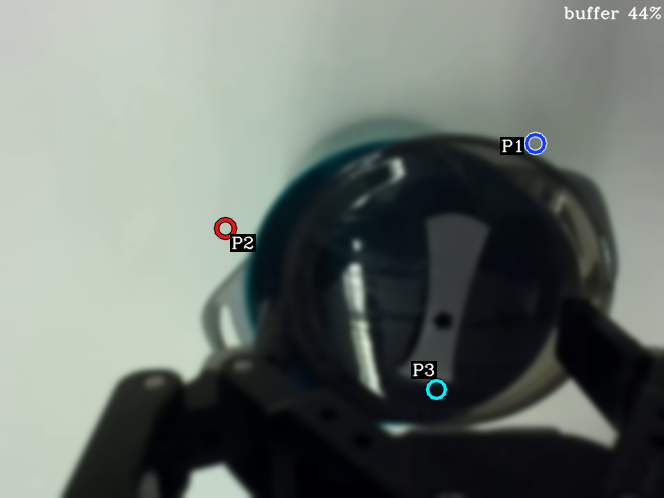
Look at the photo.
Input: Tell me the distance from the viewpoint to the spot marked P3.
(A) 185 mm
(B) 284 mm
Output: A
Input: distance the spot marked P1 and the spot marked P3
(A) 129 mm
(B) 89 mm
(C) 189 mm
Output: A
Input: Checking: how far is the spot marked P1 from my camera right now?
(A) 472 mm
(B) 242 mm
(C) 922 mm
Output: B
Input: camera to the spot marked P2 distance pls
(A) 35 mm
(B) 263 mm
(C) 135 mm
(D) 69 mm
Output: B
